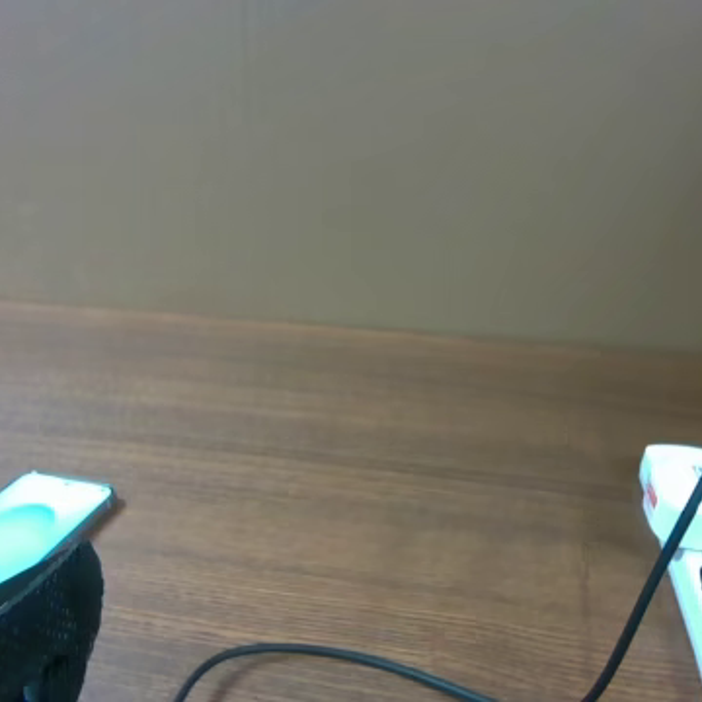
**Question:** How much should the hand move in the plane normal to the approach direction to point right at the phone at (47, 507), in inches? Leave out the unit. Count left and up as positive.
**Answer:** [8.4, -6.6]

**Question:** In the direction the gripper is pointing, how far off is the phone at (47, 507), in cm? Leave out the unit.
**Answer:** 22.4

